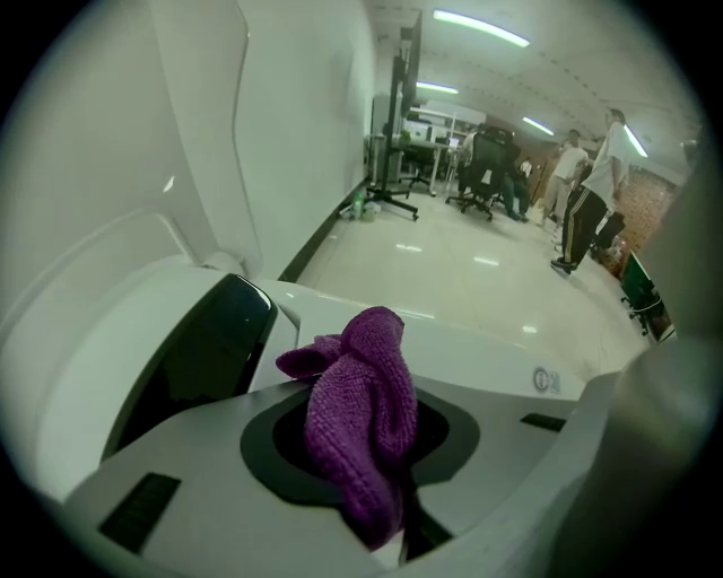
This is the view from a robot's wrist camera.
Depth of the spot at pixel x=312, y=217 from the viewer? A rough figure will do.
~92 cm
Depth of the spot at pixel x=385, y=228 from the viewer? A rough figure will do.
~139 cm
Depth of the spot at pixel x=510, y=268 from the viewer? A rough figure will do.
~113 cm
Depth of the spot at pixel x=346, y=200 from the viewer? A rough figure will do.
~161 cm
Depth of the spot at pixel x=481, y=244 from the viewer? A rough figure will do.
~134 cm
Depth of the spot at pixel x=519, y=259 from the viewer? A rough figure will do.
~124 cm
